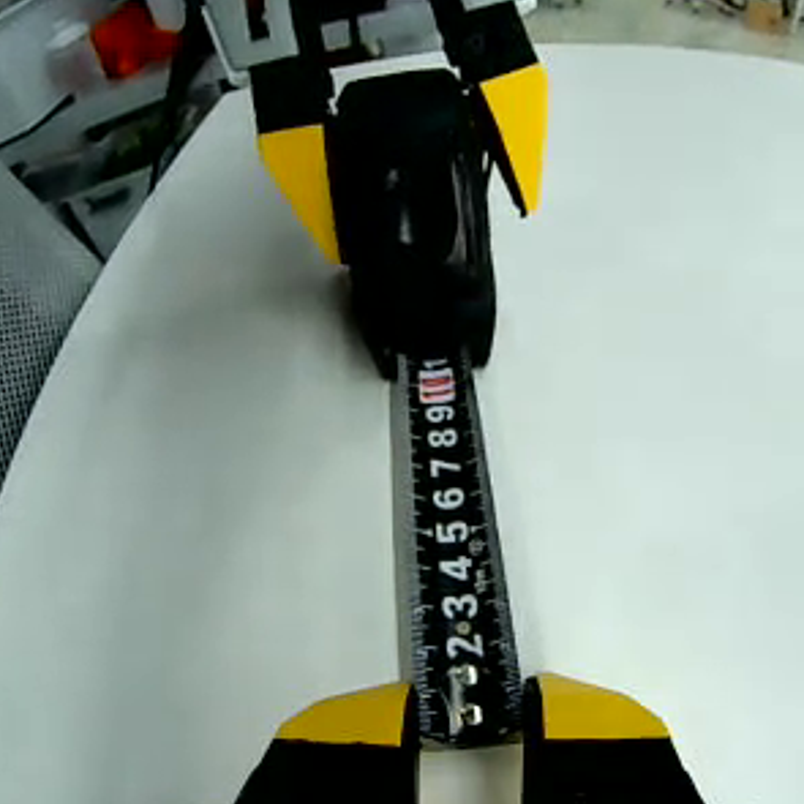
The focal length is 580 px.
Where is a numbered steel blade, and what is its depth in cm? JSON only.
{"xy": [461, 658], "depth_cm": 11.8}
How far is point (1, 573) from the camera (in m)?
0.15
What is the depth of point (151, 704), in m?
0.12
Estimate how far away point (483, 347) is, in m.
0.19
